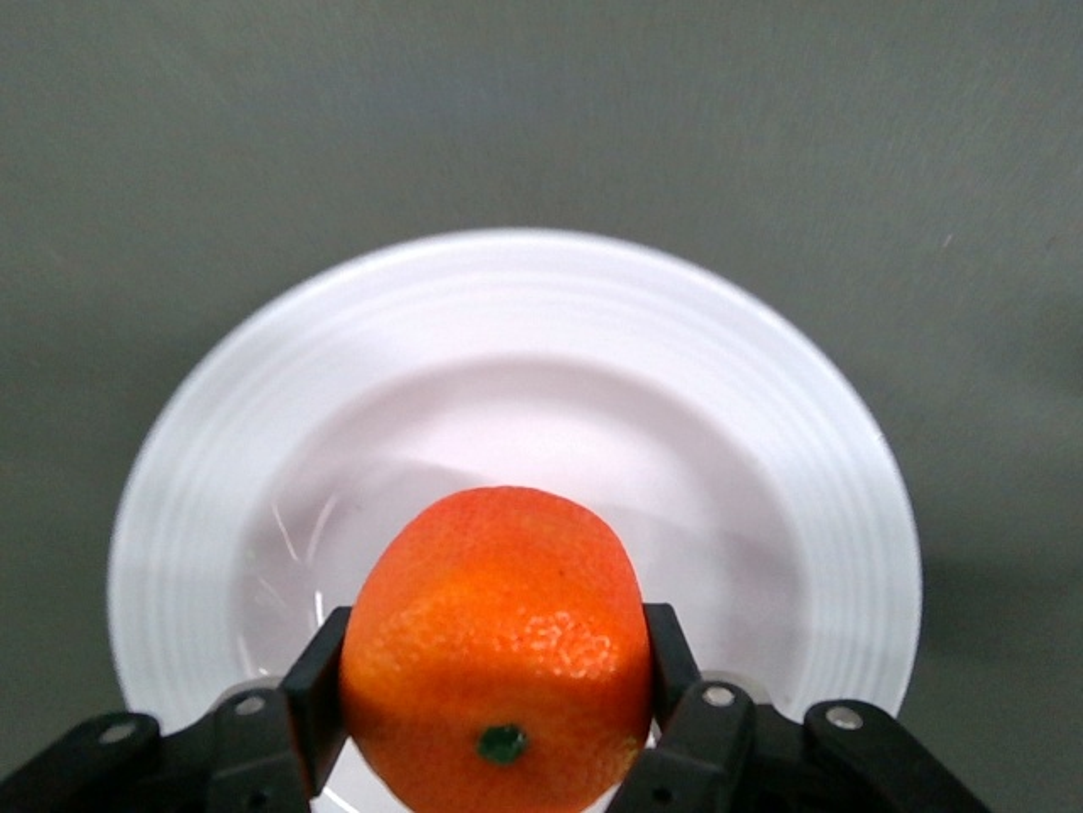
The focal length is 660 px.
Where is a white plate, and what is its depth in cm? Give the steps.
Pixel: (596, 371)
Endpoints: (128, 483), (895, 469)
Size in pixels = √((895 − 128)² + (483 − 469)²) = 767 px
True size ≈ 20.2 cm
Depth = focal length × true size / size in pixels = 660 × 20.2 / 767 = 17.4 cm
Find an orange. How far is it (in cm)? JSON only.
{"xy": [494, 676], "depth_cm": 12.2}
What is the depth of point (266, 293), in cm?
19.1
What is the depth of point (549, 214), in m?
0.188
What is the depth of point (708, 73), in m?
0.180
